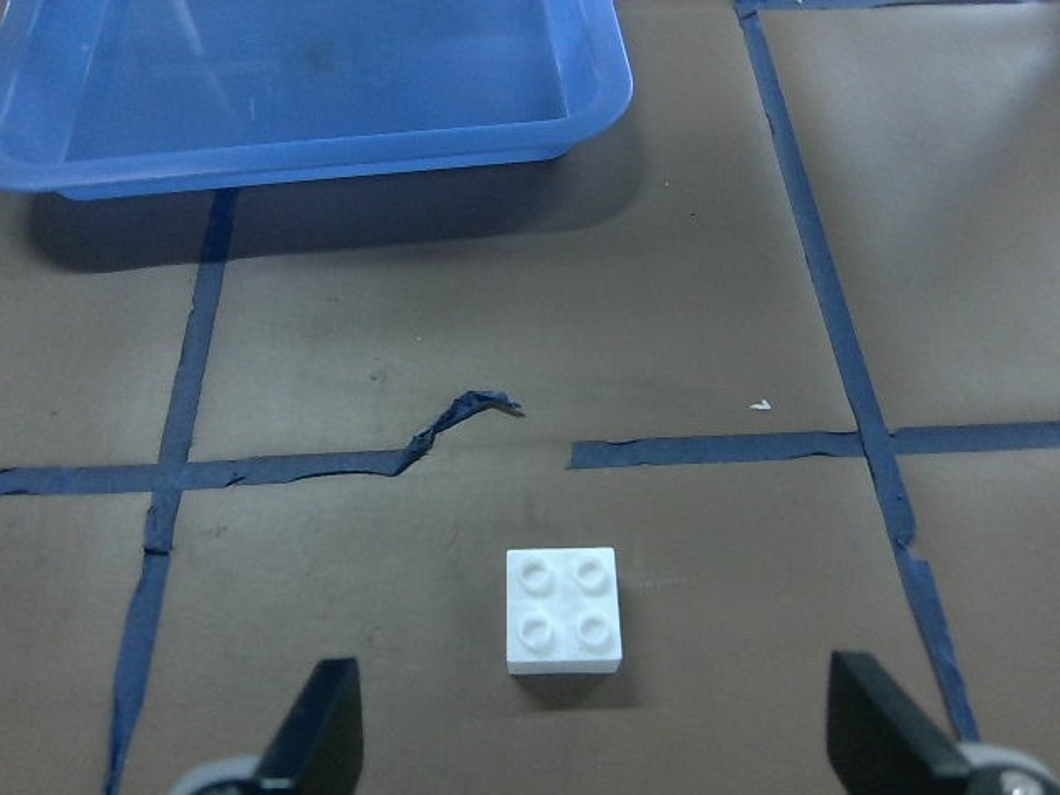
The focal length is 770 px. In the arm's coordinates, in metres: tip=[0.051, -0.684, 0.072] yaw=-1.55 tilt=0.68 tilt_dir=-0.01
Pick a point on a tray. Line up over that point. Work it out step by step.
Tray: at (130, 95)
Going straight down, the gripper lands at: (572, 731)
Offset right in the image: about -0.192 m
Offset up in the image: about 0.271 m
Image right, in the arm's axes = (cos(yaw), sin(yaw)) = (cos(-1.55), sin(-1.55)) = (0.021, -1.000)
Image up, in the arm's axes = (-sin(yaw), cos(yaw)) = (1.000, 0.021)
Move = offset right * image right + offset up * image up = -0.192 * (0.021, -1.000) + 0.271 * (1.000, 0.021) = (0.267, 0.198) m
Target = tip + move = (0.051, -0.684) + (0.267, 0.198) = (0.318, -0.486) m
Distance to move = sqrt(0.267^2 + 0.198^2) = 0.332 m
Lined up to begin with (within 0.02 m)? 0.332 >= 0.02, so no
